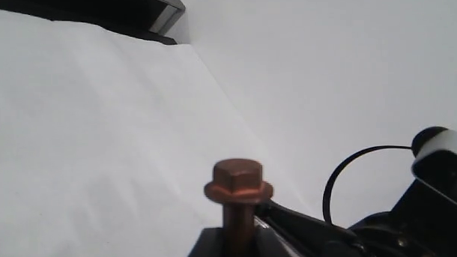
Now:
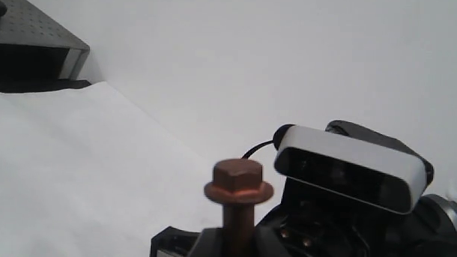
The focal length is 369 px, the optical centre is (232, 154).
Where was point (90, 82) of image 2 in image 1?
[176, 42]
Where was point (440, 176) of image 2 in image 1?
out of view
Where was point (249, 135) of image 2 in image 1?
[315, 133]
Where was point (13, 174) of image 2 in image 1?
[98, 104]
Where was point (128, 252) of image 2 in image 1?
[180, 206]
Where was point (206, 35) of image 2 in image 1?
[301, 22]
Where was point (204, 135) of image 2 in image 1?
[270, 121]
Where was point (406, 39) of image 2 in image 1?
out of view
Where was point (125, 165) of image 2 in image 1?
[192, 127]
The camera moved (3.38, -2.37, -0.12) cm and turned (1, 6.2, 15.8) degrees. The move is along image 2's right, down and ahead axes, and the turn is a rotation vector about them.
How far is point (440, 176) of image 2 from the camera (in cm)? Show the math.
Same point in image 1: out of view, so can't triangulate
Estimated depth ≈ 69.8 cm
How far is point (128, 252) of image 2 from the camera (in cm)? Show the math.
Same point in image 1: (180, 206)
Lens distortion: small
With the camera's turn undone = (180, 206) rotated by (-1, -6.2, -15.8) degrees = (156, 232)
Shift in x = 156 - 128 = 28 px
Pixels from centre = 156 - 232 = -76 px
Depth = (focal length · move right - pixels from centre · move ahead) / shift = (369 · 3.38 - (-76) · (-0.12)) / 28 = (1247.22 - 9.12) / 28 = 1238.1 / 28 = 44.2 cm
